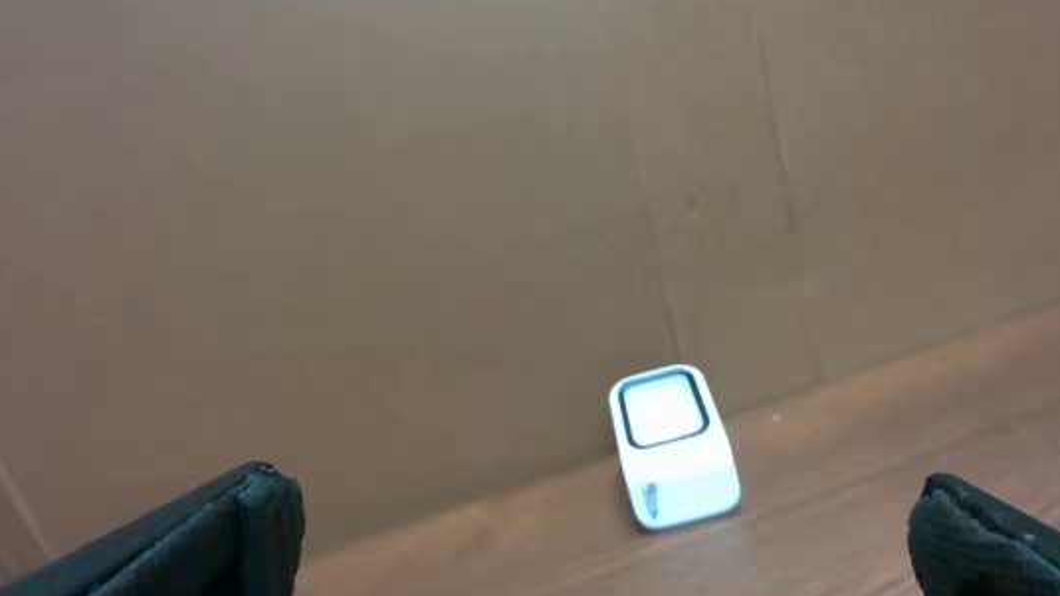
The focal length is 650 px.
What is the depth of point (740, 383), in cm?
68.4
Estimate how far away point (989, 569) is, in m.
0.078
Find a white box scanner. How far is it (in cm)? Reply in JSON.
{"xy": [680, 470], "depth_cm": 52.0}
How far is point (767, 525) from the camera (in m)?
0.506
